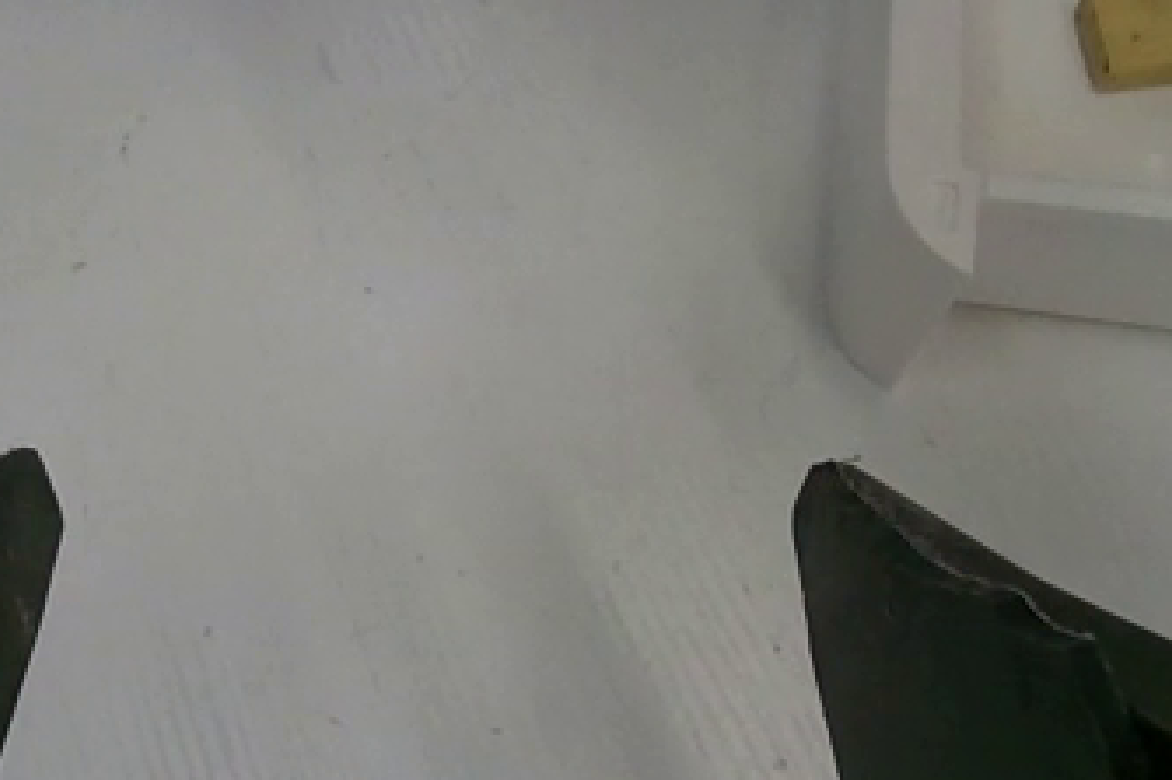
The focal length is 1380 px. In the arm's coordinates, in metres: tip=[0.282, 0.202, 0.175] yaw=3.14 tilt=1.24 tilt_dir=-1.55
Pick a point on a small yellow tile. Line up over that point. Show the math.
Small yellow tile: pixel (1152, 33)
Where the gripper would land: (502, 667)
Error right in the image ≈ 0.149 m
Error up in the image ≈ 0.136 m
Image right, in the arm's axes = (cos(yaw), sin(yaw)) = (cos(3.14), sin(3.14)) = (-1.000, 0.002)
Image up, in the arm's axes = (-sin(yaw), cos(yaw)) = (-0.002, -1.000)
Move = error right × image right + error up × image up = 0.149 × (-1.000, 0.002) + 0.136 × (-0.002, -1.000) = (-0.149, -0.136) m
New position = tip + move = (0.282, 0.202) + (-0.149, -0.136) = (0.133, 0.066) m
Length of the move = √((-0.149)² + (-0.136)²) = 0.202 m
Lined up before moving (within 0.02 m)? 0.202 ≥ 0.02, so no
